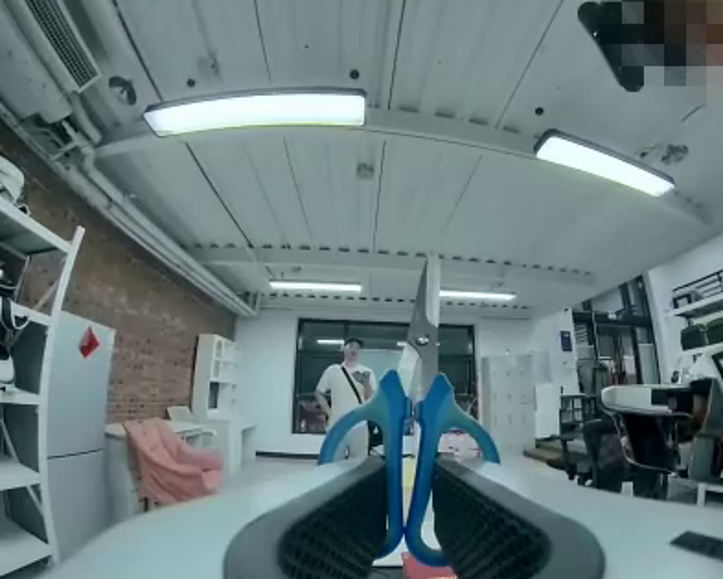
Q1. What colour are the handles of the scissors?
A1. The handles of the scissors are blue.

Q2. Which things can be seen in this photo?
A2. Scissors, a person, ceiling lights, shelves, a brick wall and a chair with pink fabric are in view.

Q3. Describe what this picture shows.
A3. A gripper holds a cutting tool upright in a bright room with a white ceiling, while someone stands in the background near a dark window.

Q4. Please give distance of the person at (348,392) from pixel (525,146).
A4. 2.50m

